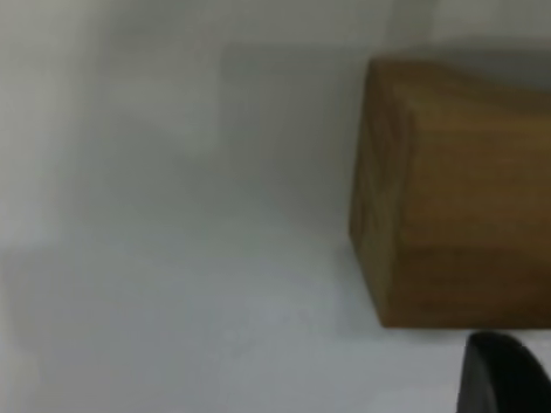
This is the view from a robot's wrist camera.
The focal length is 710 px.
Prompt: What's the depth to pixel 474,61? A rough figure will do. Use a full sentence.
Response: Pixel 474,61 sits 13 centimeters from the camera.

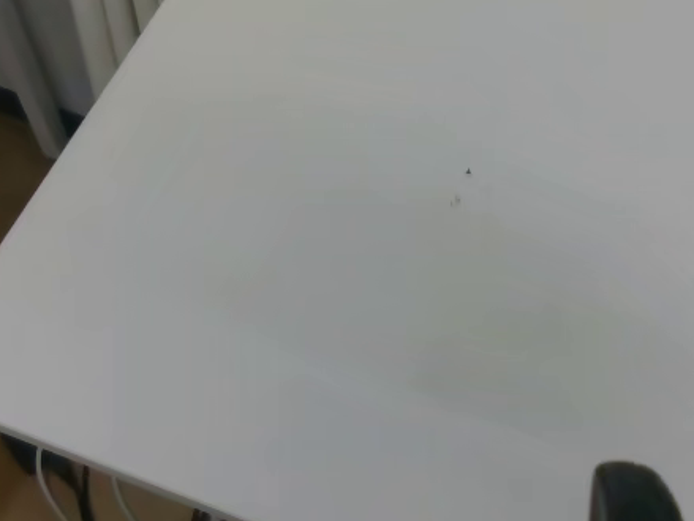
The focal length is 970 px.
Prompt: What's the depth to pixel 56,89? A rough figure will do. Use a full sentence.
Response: Pixel 56,89 sits 172 centimeters from the camera.

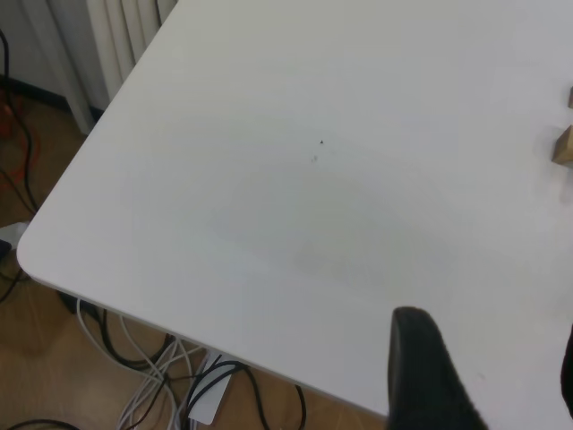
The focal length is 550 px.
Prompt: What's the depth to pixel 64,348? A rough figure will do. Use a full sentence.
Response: Pixel 64,348 sits 157 centimeters from the camera.

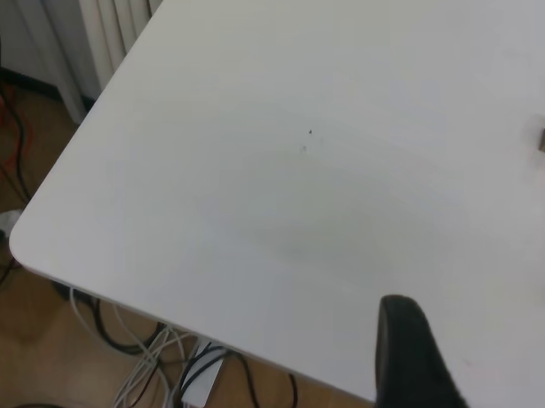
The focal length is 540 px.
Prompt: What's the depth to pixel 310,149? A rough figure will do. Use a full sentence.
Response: Pixel 310,149 sits 57 centimeters from the camera.

